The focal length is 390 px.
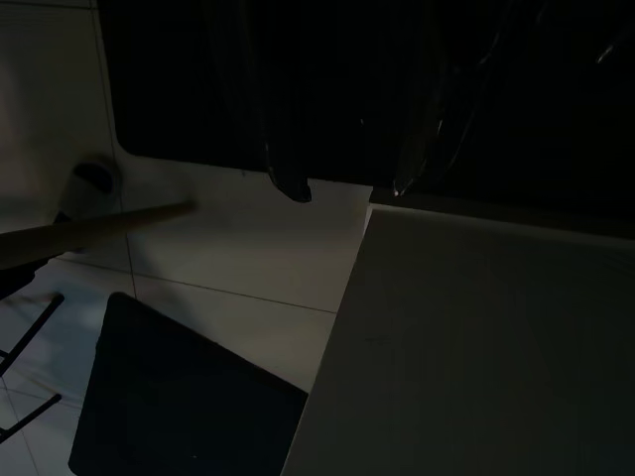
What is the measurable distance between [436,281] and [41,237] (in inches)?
18.79

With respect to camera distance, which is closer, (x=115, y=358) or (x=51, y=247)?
(x=51, y=247)

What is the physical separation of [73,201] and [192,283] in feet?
0.944

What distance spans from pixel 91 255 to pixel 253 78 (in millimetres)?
985

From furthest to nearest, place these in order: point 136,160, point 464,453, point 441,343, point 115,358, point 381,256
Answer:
point 115,358 > point 136,160 > point 381,256 > point 441,343 > point 464,453

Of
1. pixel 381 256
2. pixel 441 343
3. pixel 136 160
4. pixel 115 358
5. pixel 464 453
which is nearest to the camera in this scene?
pixel 464 453

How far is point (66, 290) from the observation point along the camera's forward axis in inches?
38.32

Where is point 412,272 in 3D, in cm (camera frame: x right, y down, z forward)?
(10.7, 3.7, 44.7)

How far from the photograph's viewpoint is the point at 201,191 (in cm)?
78.0

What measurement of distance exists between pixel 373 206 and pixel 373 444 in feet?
1.387

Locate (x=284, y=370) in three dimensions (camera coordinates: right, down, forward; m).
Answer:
(-0.080, 0.311, 0.933)

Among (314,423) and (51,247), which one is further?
(51,247)

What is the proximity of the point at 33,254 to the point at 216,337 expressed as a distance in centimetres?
52.1

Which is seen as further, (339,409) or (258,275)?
(258,275)

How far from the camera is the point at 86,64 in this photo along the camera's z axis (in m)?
0.714

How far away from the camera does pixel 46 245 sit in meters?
0.486

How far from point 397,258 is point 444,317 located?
0.116m

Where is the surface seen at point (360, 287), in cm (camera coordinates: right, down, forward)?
(4.4, 4.9, 40.8)

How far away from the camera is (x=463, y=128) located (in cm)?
7.3

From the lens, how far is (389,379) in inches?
11.71

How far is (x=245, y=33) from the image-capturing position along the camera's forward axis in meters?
0.063

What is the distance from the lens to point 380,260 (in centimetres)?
46.7

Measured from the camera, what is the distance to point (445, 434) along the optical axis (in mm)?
257
